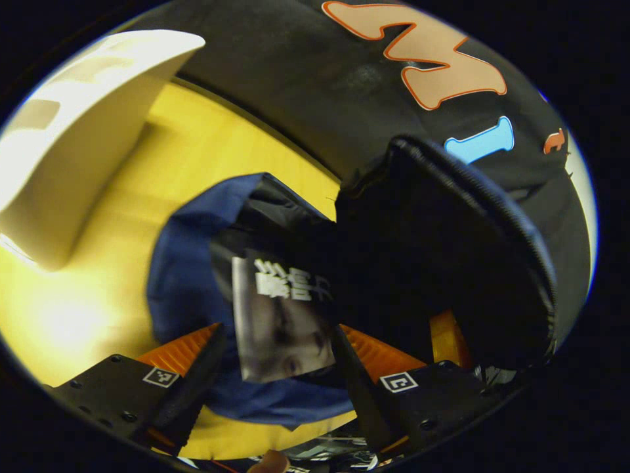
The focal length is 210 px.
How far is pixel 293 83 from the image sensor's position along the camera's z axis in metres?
0.290

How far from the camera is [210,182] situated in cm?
24.1

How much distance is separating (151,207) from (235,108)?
12.41 inches

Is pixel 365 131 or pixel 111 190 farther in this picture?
pixel 365 131

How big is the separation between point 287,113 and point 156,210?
343mm

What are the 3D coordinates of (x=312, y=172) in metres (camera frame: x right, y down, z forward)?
(-0.004, -0.172, 0.476)

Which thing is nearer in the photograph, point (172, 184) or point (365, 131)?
point (172, 184)

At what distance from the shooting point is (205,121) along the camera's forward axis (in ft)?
0.856

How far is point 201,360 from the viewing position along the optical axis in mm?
77

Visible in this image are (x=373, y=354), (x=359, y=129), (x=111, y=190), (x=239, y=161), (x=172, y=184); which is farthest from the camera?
(x=359, y=129)

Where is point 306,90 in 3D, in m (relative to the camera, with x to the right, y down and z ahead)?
(-0.004, -0.312, 0.308)

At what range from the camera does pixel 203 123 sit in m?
0.257

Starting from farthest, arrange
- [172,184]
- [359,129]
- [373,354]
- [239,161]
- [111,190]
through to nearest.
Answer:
1. [359,129]
2. [239,161]
3. [172,184]
4. [111,190]
5. [373,354]

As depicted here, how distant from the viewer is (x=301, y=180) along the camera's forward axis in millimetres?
427

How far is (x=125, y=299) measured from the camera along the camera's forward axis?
12.2 centimetres

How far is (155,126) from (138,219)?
0.163 meters

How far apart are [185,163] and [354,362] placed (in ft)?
0.952

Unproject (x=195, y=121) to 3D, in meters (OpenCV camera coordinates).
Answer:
(-0.179, -0.209, 0.246)

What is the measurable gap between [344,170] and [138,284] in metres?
0.533

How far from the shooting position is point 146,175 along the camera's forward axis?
169mm

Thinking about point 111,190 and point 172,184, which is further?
point 172,184

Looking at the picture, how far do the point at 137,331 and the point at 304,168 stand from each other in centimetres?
45.5

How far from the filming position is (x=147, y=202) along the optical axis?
16.7 centimetres
